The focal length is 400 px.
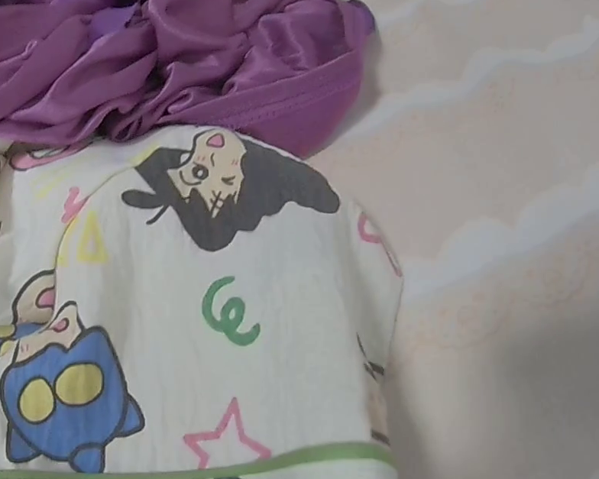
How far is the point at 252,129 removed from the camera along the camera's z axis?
16.0cm

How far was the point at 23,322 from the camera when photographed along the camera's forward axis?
10.2cm

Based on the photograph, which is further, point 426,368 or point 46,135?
point 46,135

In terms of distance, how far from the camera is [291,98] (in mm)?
161

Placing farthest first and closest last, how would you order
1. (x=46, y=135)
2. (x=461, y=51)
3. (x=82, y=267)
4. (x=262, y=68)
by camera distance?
(x=461, y=51)
(x=262, y=68)
(x=46, y=135)
(x=82, y=267)

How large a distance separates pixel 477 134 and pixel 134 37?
0.459 ft

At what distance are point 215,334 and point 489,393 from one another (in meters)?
0.07

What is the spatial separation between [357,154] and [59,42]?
129 millimetres

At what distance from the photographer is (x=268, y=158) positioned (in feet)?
0.44

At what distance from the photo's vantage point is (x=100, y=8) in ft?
0.54

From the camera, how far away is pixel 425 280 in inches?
4.70

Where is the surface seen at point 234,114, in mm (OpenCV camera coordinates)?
(-24, -50, 158)

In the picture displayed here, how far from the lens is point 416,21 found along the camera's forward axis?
0.22 meters

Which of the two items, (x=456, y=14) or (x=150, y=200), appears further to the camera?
(x=456, y=14)

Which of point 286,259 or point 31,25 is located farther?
point 31,25

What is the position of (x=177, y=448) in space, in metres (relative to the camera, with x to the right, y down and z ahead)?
(-0.027, 0.052, 0.087)

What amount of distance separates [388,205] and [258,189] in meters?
0.04

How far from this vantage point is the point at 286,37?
0.18 m

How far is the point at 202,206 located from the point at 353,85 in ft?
0.30

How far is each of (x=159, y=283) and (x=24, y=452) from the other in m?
0.06

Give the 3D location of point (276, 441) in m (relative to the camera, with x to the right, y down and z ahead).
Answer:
(-0.003, 0.047, 0.087)

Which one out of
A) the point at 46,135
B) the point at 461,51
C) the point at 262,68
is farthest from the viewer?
the point at 461,51

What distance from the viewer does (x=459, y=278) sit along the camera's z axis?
0.12 m
